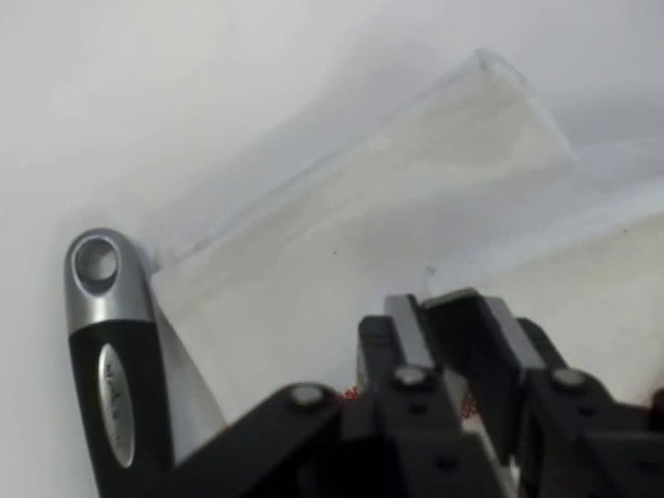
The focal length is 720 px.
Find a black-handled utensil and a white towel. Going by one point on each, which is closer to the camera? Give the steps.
Black-handled utensil: at (116, 352), depth ≈ 22.6 cm
White towel: at (596, 232), depth ≈ 20.2 cm
Compare the depths: 20.2 < 22.6
Answer: white towel
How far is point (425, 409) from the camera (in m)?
0.119
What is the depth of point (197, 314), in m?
0.231
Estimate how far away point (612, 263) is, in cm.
21.0
